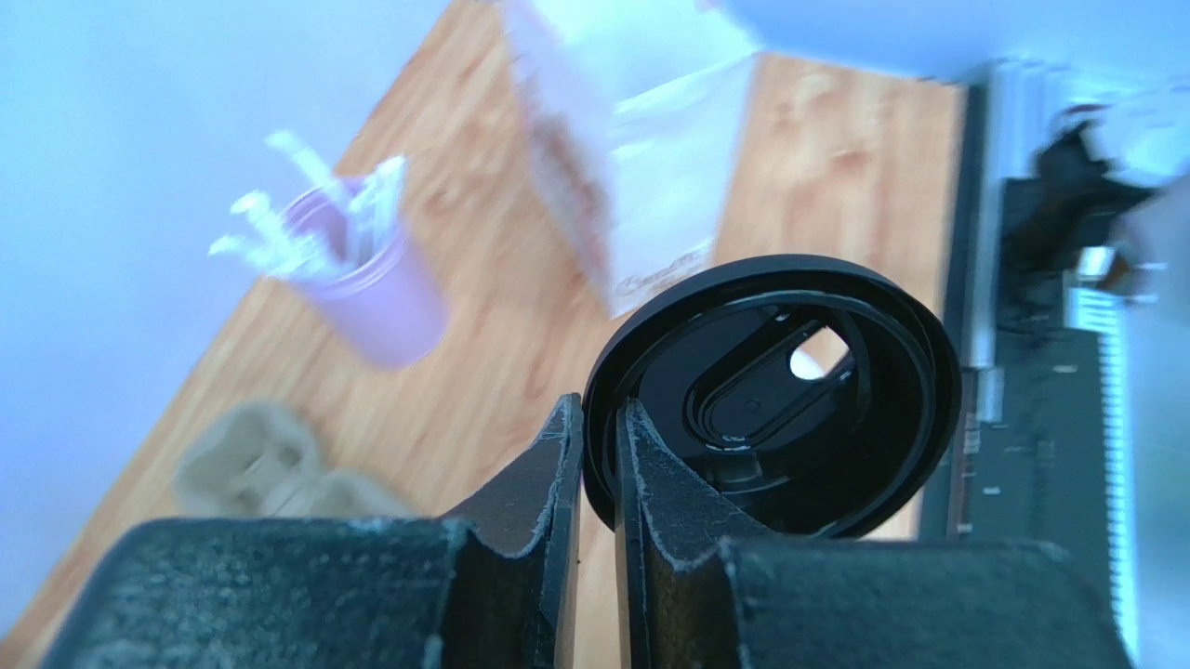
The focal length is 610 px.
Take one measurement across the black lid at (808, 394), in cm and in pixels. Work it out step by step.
True span ≈ 8.8 cm
Edges: (586, 386), (960, 401)
Span in pixels = √((960 − 586)² + (401 − 386)²) = 374 px
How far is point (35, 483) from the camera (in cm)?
49.4
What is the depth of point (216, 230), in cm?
59.6
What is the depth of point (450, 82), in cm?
79.0
